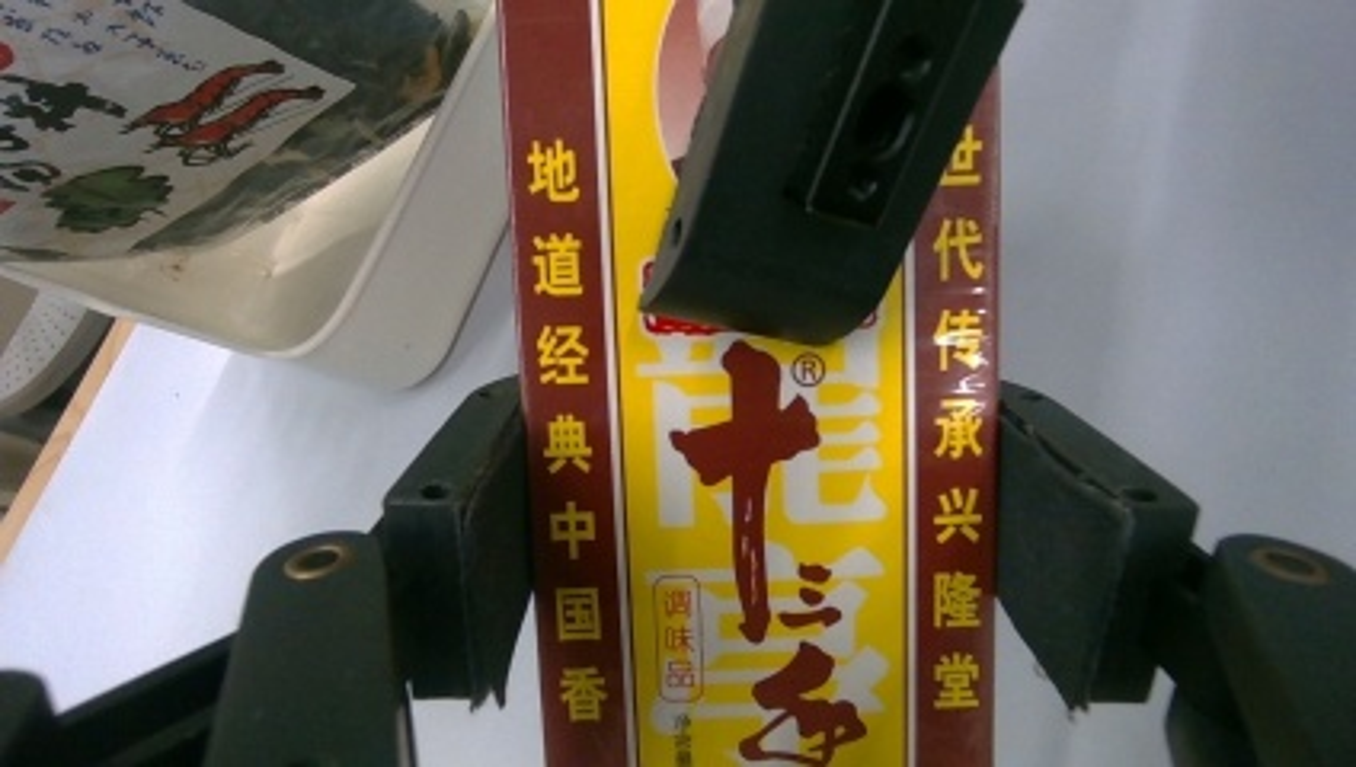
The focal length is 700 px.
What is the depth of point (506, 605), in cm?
7.2
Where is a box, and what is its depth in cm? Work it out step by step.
Location: (765, 519)
Edges: (522, 383), (996, 383)
Apparent span = 996 - 522 = 474 px
Real span ≈ 5.2 cm
Distance = focal length * real span / apparent span = 700 * 5.2 / 474 = 7.7 cm
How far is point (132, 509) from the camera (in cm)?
28.7
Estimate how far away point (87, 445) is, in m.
0.318
